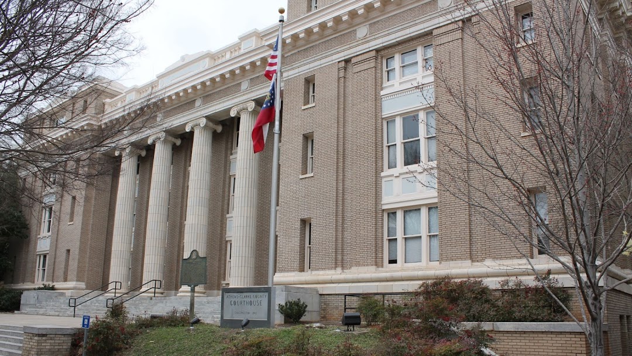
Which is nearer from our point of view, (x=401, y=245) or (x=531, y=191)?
(x=531, y=191)

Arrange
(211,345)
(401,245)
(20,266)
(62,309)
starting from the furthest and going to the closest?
(20,266) → (62,309) → (401,245) → (211,345)

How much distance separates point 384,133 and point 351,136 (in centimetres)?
151

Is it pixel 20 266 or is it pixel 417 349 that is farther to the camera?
pixel 20 266

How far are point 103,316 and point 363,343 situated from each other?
61.3ft

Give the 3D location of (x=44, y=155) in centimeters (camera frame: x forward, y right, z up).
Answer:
(1298, -593, 49)

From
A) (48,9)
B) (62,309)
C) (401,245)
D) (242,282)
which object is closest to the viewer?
(48,9)

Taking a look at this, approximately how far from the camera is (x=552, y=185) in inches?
660

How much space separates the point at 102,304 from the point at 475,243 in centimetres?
2138

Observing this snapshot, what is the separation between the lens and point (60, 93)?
40.9ft

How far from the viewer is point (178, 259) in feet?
117

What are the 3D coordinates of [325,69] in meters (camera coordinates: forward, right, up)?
(26.88, 0.44, 4.92)

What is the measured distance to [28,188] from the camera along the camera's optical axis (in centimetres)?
1481

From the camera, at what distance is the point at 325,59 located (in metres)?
27.0

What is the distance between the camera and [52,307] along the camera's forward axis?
3522cm

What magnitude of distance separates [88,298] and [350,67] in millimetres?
22918

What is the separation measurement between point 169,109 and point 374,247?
1802 centimetres

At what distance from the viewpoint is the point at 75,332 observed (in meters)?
18.5

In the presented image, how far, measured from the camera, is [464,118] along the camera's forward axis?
71.5 feet

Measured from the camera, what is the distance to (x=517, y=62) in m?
11.2

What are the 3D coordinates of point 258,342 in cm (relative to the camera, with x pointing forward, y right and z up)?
(1452, -141, -403)

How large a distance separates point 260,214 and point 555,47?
19756 mm

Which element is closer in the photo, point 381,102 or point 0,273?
point 381,102
